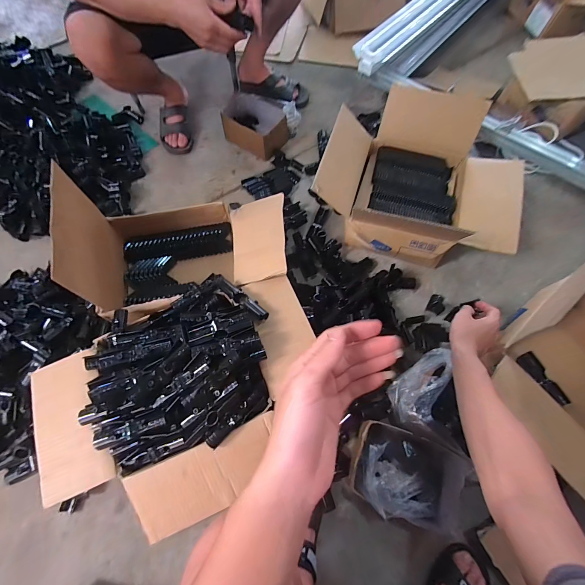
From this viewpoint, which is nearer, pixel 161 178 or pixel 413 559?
pixel 413 559

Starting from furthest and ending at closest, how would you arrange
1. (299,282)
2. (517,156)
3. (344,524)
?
1. (517,156)
2. (299,282)
3. (344,524)

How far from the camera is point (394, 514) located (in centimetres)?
56.3

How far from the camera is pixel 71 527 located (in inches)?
25.37

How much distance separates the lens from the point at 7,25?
1.35m

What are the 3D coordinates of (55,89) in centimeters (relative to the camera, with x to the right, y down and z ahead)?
(-88.5, -75.9, 113.6)

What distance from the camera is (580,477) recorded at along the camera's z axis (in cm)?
55.1

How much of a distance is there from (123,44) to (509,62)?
1.19 metres

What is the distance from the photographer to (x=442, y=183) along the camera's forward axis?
0.86 metres

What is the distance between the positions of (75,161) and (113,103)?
389mm

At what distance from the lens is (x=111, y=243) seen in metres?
0.79

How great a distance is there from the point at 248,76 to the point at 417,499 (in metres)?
1.39

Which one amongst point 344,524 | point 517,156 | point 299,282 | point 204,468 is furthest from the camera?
point 517,156

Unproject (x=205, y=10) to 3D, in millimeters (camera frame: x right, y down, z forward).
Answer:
(-188, -606, 652)

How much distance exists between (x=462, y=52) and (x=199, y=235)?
126.6cm

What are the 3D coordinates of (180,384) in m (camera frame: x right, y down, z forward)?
(-0.203, 0.167, 0.551)

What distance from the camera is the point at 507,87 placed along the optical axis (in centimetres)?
104.4

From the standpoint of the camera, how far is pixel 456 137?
83.8cm

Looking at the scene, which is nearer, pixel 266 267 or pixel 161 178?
pixel 266 267

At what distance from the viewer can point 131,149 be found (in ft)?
3.42

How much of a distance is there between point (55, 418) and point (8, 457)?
0.749 ft

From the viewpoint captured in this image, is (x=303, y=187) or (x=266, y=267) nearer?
(x=266, y=267)

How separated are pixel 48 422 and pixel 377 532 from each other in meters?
0.70
